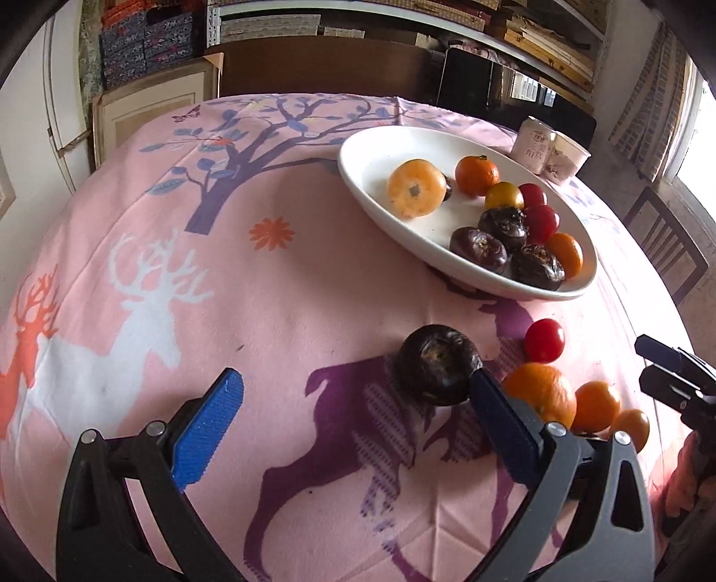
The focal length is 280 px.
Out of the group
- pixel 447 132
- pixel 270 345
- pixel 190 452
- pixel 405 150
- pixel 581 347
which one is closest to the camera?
pixel 190 452

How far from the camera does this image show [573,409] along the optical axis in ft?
0.315

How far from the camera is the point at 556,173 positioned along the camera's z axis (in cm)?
33.9

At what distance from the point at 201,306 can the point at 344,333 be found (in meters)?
0.085

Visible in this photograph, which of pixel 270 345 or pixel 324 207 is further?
pixel 324 207

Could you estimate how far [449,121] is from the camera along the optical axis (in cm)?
42.8

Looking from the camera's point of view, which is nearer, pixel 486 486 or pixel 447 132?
pixel 486 486

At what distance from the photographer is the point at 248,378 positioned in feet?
0.407

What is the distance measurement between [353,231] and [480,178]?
0.135 meters

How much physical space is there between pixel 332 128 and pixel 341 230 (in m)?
0.226

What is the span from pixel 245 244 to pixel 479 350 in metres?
0.165

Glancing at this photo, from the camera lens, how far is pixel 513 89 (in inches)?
67.93

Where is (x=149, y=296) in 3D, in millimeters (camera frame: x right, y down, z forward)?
(-130, 1, 139)

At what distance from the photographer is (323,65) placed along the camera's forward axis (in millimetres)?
774

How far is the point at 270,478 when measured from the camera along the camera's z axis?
9.7cm

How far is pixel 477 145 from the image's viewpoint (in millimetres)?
287

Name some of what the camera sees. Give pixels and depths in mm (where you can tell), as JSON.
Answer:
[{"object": "dark fruit", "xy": [436, 364], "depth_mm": 117}, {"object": "white bowl", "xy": [362, 178]}, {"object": "red tomato", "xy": [543, 340], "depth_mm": 135}, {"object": "wooden chair", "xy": [666, 250]}]

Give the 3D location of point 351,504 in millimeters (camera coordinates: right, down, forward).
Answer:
(-1, 91, 94)
